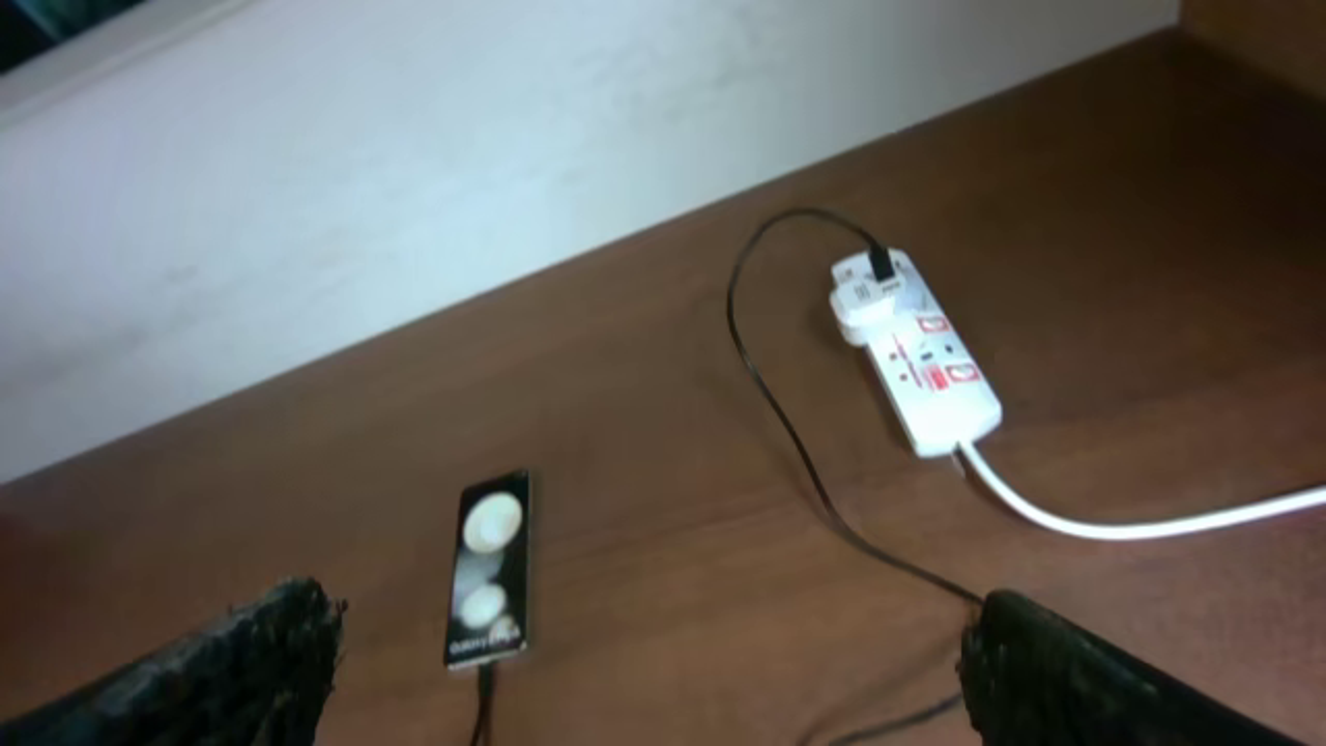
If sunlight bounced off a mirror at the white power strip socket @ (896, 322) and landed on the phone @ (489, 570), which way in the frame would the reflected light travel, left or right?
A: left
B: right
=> A
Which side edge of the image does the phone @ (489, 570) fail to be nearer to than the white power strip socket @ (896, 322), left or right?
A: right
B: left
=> A
